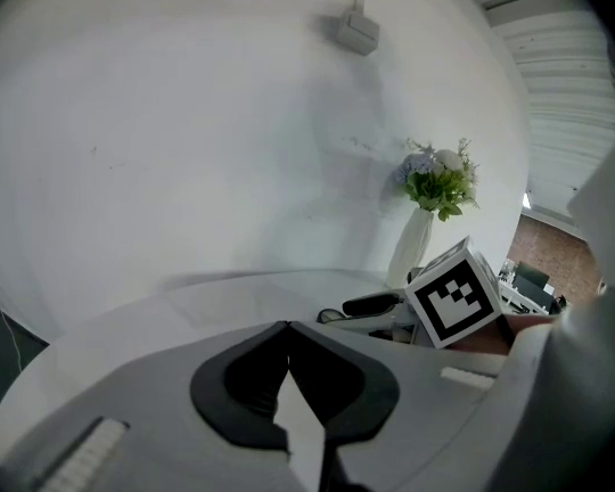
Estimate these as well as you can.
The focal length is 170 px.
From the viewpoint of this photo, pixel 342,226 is 41.4 cm away.
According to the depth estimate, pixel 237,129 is 26.3 cm from the camera.
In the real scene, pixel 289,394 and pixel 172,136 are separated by 43.9 cm, point to point.
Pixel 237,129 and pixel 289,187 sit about 15.3 cm from each other.
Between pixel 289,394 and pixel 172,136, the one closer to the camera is pixel 289,394.
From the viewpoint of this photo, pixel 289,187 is 33.9 cm away.
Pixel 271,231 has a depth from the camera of 36.2 cm.
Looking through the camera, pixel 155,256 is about 29.3 cm away.
